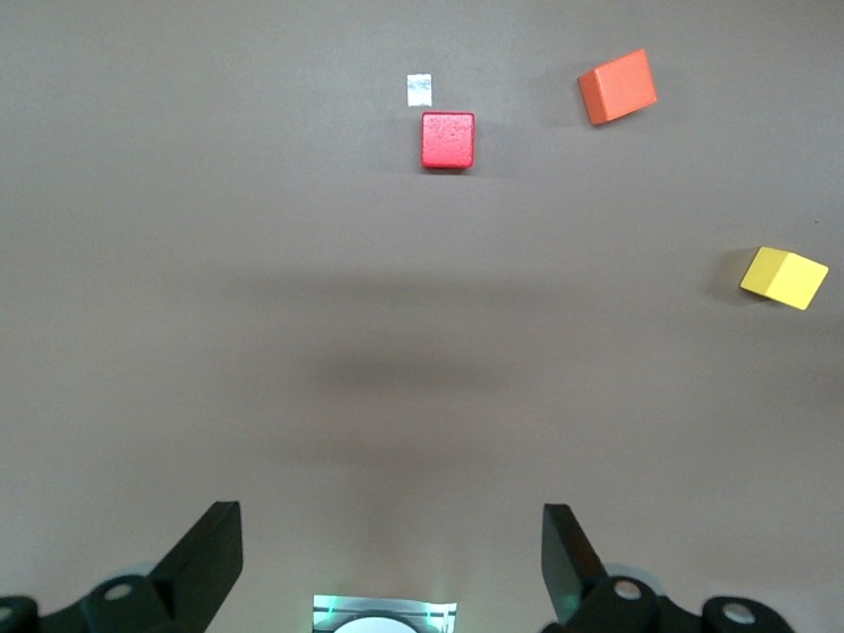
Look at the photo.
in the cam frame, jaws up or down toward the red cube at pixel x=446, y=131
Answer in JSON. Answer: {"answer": "up"}
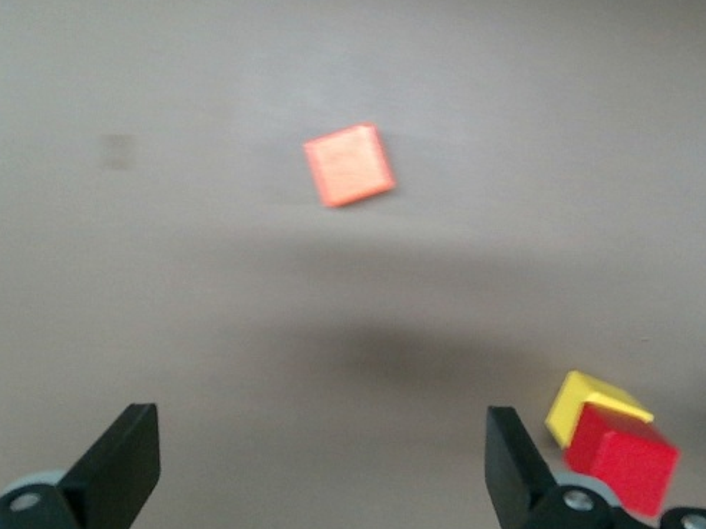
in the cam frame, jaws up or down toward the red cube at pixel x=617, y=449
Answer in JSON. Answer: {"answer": "down"}
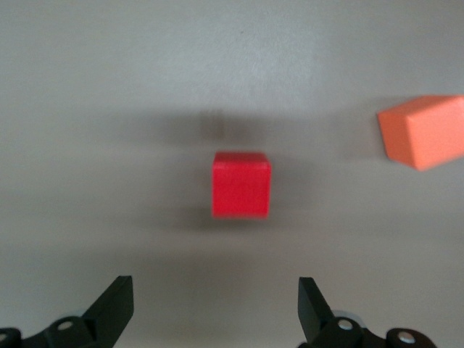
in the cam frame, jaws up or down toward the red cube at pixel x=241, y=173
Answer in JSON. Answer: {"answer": "up"}
